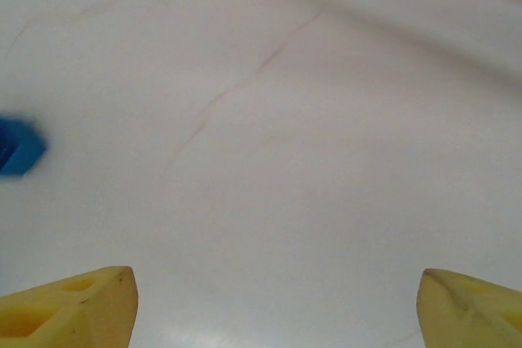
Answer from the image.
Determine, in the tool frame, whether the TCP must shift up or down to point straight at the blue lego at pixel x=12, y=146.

Down.

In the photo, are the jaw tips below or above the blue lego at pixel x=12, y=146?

Below.

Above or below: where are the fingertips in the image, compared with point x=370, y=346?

Above.

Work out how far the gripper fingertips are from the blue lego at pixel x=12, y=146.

Roughly 237 millimeters.

